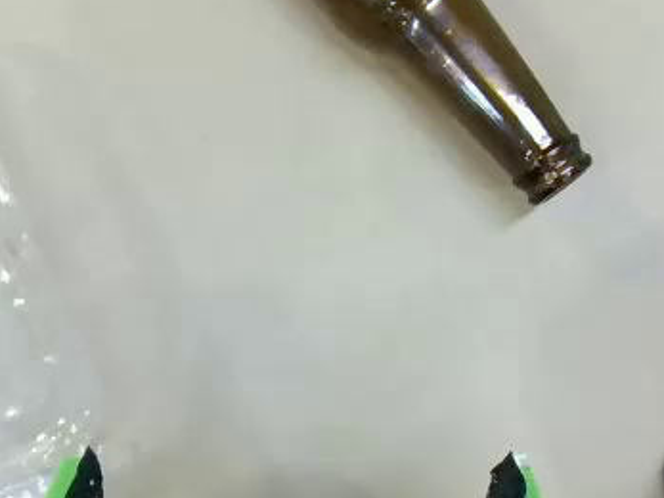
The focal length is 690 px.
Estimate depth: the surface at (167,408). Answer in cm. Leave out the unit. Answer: 22.6
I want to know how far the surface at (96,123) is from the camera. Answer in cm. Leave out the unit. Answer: 24.7
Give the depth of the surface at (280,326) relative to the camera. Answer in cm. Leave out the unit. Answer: 23.0
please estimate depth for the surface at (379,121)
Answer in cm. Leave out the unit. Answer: 24.3
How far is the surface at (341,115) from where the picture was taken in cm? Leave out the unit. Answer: 24.4
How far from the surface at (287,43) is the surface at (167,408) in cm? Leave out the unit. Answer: 13.9
